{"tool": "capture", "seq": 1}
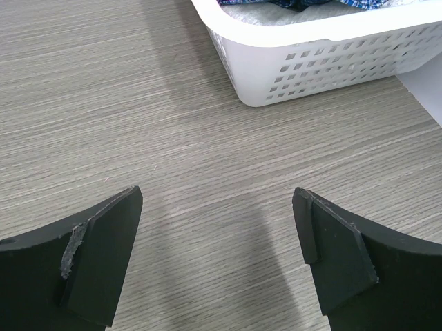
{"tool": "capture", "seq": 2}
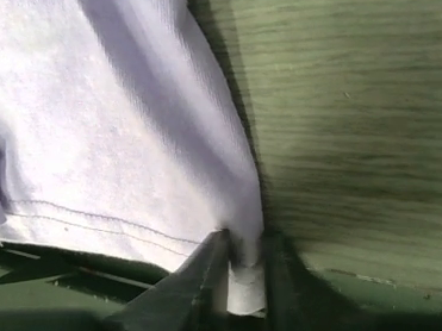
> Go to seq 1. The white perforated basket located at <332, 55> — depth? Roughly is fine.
0.18m.
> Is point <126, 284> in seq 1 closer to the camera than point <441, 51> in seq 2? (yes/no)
No.
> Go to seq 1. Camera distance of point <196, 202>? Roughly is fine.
0.20m.
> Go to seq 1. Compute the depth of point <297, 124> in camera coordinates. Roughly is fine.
0.24m.
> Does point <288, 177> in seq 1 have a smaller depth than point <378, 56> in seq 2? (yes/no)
No.
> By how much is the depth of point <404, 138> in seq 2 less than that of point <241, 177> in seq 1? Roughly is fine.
0.11m.
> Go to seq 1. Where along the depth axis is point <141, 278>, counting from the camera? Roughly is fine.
0.18m.
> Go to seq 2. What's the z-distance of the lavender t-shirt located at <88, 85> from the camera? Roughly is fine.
0.15m.
